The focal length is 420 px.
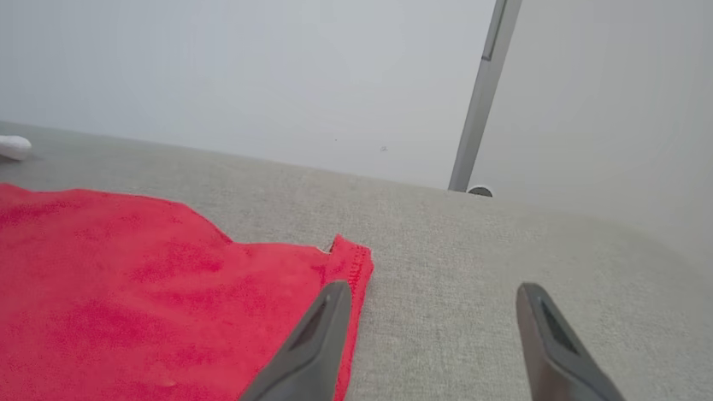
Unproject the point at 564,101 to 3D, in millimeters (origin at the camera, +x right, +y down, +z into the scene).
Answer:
(256, -124, 494)

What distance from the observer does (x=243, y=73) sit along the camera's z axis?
52.9cm

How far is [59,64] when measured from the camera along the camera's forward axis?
54.5 cm

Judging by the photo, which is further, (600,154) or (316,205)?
(600,154)

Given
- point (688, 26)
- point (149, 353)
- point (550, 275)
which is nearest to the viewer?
point (149, 353)

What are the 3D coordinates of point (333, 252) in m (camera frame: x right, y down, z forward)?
(-0.013, 0.029, 0.242)

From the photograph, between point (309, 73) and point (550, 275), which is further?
point (309, 73)

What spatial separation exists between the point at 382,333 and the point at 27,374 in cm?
14.1

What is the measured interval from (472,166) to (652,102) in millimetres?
239

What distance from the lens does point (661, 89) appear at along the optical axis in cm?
46.9

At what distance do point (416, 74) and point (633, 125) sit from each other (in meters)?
0.29

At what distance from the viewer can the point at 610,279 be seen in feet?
0.88

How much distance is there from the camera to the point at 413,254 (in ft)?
0.88

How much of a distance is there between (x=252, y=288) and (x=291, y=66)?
1.193ft

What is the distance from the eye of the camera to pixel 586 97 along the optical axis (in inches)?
19.21

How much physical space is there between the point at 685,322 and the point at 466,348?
158 mm

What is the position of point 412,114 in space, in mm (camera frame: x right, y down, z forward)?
(70, -109, 533)

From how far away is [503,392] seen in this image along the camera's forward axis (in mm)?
184

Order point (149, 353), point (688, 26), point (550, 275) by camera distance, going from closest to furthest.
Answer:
point (149, 353)
point (550, 275)
point (688, 26)

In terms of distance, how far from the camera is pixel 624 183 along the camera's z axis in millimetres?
537

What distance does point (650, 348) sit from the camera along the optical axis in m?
0.21

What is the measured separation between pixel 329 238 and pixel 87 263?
0.12 metres

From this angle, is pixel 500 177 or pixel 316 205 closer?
pixel 316 205
